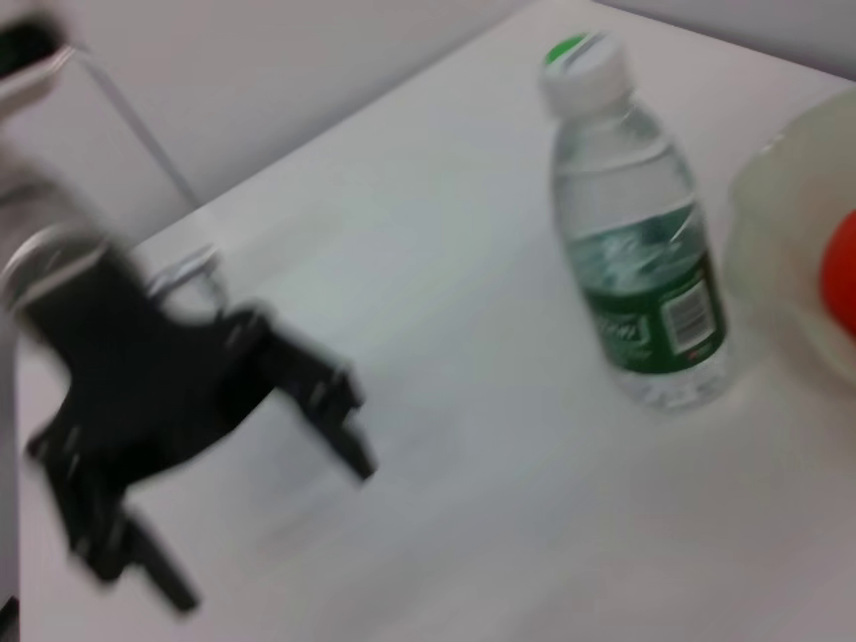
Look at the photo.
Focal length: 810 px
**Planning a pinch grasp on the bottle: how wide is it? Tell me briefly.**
Somewhere near 56 millimeters.

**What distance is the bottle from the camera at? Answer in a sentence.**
It's 314 millimeters away.

